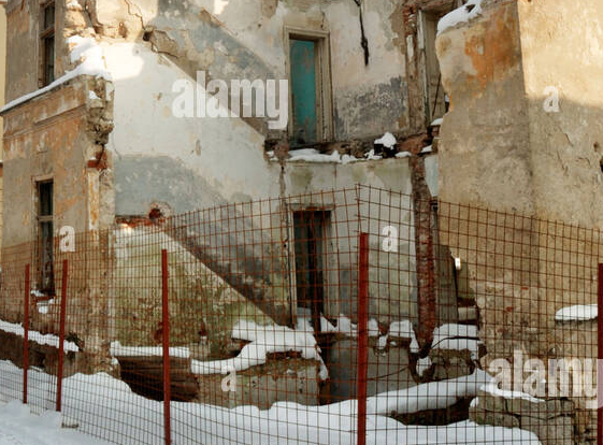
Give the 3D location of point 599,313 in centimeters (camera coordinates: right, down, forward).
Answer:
(260, 78, 714)

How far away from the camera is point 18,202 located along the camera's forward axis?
1356 centimetres

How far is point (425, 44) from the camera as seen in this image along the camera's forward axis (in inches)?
517

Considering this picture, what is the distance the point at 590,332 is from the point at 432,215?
4.82 meters

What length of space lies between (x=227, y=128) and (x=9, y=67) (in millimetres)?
4823

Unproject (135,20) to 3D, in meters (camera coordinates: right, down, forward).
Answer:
(-2.81, -3.42, 12.52)

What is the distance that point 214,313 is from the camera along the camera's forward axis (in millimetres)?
11638

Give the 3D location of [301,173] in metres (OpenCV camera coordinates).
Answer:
(-0.02, -0.92, 14.13)

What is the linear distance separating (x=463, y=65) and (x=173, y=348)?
230 inches

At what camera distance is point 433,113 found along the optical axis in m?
13.0

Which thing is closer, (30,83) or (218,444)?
(218,444)

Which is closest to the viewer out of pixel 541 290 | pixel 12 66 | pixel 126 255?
pixel 541 290

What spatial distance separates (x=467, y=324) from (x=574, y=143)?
339 centimetres

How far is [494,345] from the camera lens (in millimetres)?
8133

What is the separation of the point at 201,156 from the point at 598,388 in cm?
736

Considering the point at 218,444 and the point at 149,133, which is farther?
the point at 149,133

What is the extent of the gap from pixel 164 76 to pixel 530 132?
6746mm

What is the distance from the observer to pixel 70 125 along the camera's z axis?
470 inches

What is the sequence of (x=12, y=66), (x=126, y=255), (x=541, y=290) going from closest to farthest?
(x=541, y=290) < (x=126, y=255) < (x=12, y=66)

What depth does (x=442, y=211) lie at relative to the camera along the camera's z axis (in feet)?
28.5

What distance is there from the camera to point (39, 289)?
1298 cm

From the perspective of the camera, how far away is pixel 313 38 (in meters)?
14.8
